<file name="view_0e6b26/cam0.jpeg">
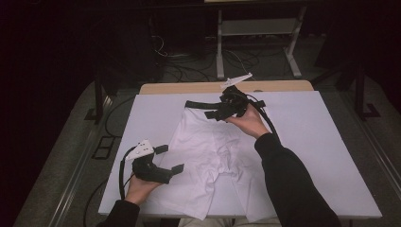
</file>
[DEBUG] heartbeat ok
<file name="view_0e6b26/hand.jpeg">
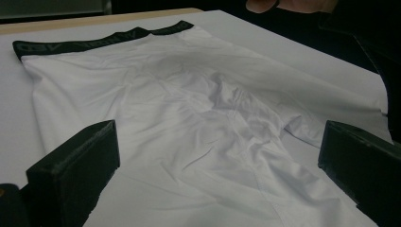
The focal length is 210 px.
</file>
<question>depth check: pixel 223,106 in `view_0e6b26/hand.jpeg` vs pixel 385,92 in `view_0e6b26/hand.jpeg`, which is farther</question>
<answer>pixel 385,92 in `view_0e6b26/hand.jpeg`</answer>
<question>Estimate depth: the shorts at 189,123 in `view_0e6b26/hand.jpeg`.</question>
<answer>23.0cm</answer>
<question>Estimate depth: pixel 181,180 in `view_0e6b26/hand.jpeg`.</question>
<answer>17.6cm</answer>
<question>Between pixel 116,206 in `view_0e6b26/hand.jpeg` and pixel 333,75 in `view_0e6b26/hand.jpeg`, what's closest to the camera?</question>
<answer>pixel 116,206 in `view_0e6b26/hand.jpeg`</answer>
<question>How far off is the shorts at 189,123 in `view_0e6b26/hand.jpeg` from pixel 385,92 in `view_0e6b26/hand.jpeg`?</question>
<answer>43.9cm</answer>
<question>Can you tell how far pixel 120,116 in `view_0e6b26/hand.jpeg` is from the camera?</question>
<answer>21.7cm</answer>
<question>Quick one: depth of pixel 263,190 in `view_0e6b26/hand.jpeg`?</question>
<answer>18.3cm</answer>
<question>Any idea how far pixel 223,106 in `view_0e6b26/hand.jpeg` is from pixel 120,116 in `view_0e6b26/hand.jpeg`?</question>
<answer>12.2cm</answer>
